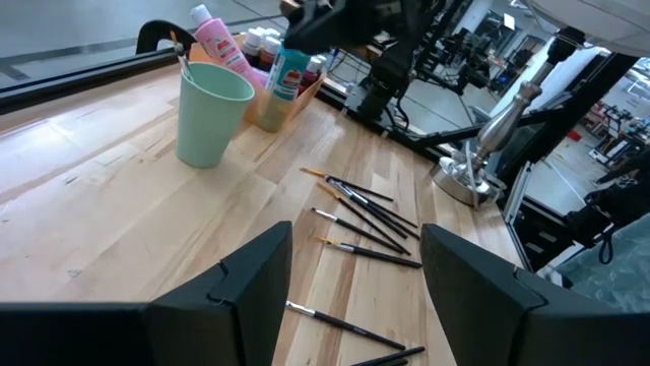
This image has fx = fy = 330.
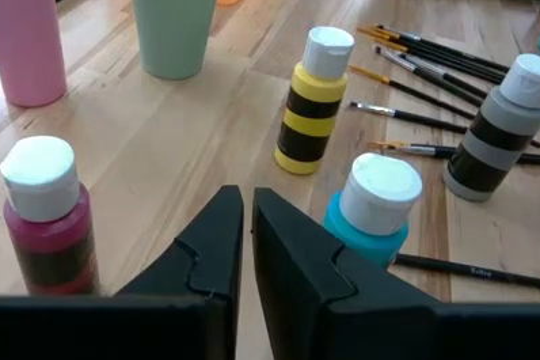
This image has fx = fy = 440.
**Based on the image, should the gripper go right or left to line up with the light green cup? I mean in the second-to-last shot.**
Left.

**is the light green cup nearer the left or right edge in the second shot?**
Left.

